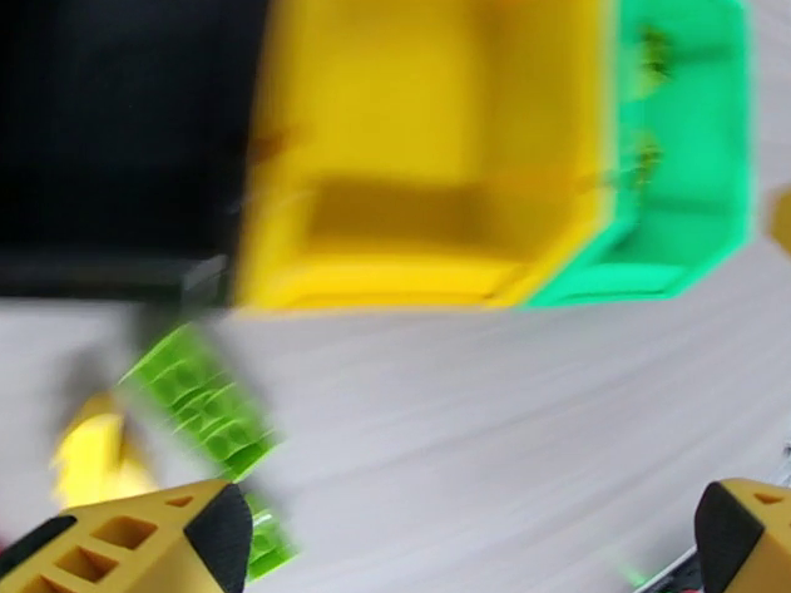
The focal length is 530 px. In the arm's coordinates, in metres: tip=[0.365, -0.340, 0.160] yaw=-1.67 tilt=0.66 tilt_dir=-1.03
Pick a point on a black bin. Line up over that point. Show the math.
Black bin: pixel (89, 90)
Going straight down, the gripper lands at: (276, 354)
Gap right in the image ≈ -0.082 m
Gap up in the image ≈ 0.110 m
Image right, in the arm's axes = (cos(yaw), sin(yaw)) = (cos(-1.67), sin(-1.67)) = (-0.099, -0.995)
Image up, in the arm's axes = (-sin(yaw), cos(yaw)) = (0.995, -0.099)
Move = gap right × image right + gap up × image up = -0.082 × (-0.099, -0.995) + 0.110 × (0.995, -0.099) = (0.118, 0.071) m
Target = tip + move = (0.365, -0.340) + (0.118, 0.071) = (0.483, -0.269) m
Length of the move = √(0.118² + 0.071²) = 0.138 m
Already lined up (within 0.02 m)? 0.138 ≥ 0.02, so no
